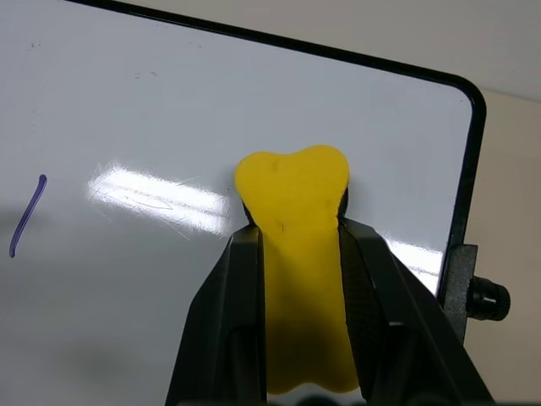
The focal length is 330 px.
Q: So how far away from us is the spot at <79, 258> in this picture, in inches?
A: 4.6 inches.
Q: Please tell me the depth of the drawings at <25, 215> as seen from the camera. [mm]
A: 121 millimeters from the camera.
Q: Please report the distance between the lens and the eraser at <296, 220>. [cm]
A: Around 9.9 centimeters.
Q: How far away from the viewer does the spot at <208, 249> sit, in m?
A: It's about 0.117 meters away.
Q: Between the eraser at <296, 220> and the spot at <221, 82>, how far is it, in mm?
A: Close to 66 millimeters.
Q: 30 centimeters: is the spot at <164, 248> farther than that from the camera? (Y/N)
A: N
